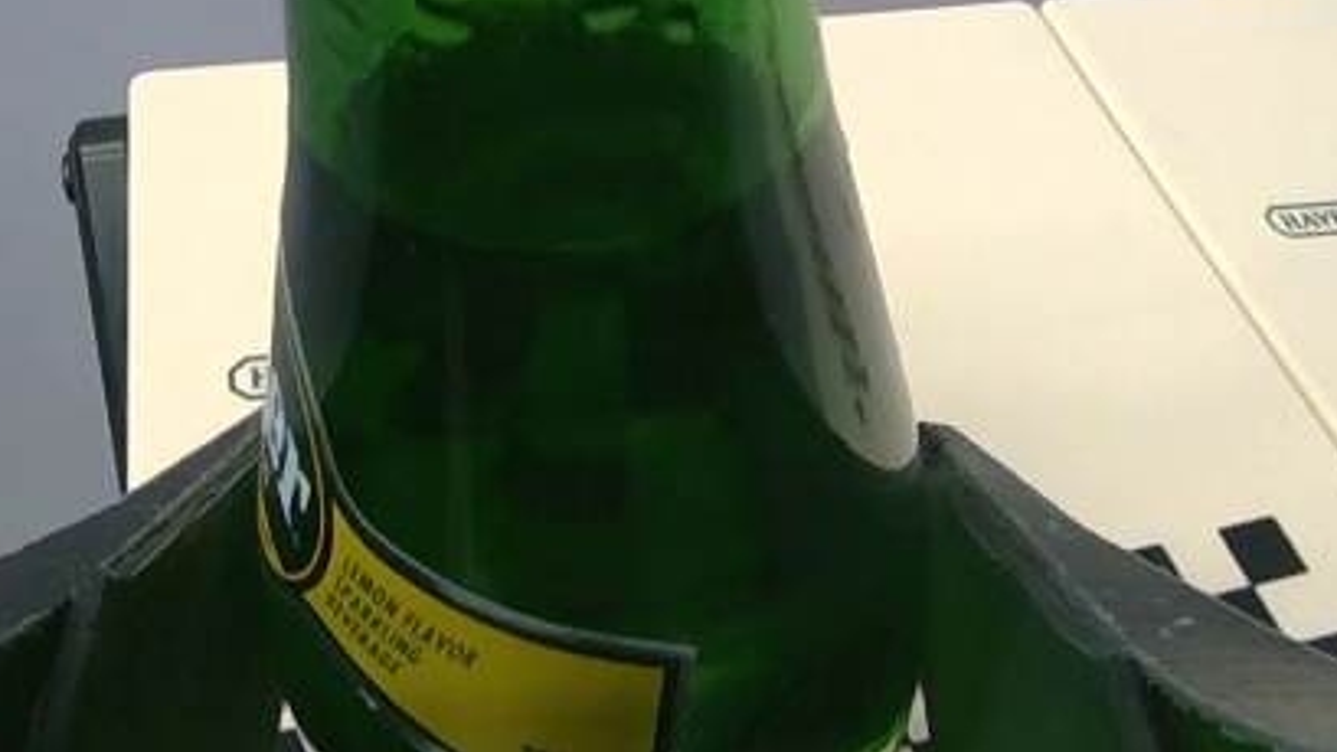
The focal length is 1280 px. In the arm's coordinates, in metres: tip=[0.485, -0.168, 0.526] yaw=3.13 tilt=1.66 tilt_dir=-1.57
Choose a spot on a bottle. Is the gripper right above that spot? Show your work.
Bottle: pixel (593, 501)
Spot straight below the gripper: (579, 739)
Gap right in the image ~ -0.004 m
Gap up in the image ~ -0.034 m (measured in the arm's xy plane; from this camera angle, the point appears above the landing spot)
Image right, in the arm's axes = (cos(yaw), sin(yaw)) = (cos(3.13), sin(3.13)) = (-1.000, 0.012)
Image up, in the arm's axes = (-sin(yaw), cos(yaw)) = (-0.012, -1.000)
Move = gap right * image right + gap up * image up = -0.004 * (-1.000, 0.012) + (-0.034) * (-0.012, -1.000) = (0.004, 0.034) m
New position = tip + move = (0.485, -0.168) + (0.004, 0.034) = (0.489, -0.134) m
Distance to move = sqrt(0.004**2 + 0.034**2) = 0.034 m
Lined up (within 0.02 m)? 0.034 >= 0.02, so no
